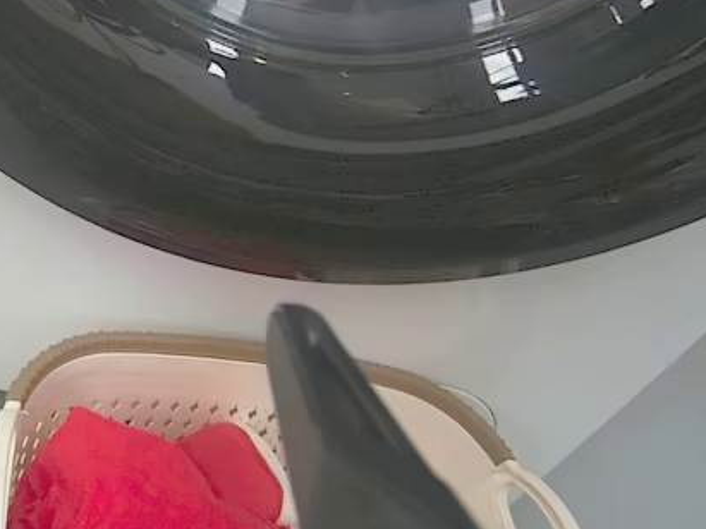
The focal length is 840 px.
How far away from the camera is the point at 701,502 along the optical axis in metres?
0.81

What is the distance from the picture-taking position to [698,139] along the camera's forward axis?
411mm

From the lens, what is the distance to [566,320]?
0.51m

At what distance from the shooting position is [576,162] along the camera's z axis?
0.42 m

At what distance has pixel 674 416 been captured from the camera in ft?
2.88

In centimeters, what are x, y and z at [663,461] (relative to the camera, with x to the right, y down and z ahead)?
(26.0, 17.0, 82.3)

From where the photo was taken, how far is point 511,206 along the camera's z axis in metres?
0.43

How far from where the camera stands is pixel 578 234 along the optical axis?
0.43 meters

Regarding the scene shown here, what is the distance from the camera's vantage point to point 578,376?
53.7cm

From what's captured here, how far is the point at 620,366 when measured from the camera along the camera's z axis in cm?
53.2
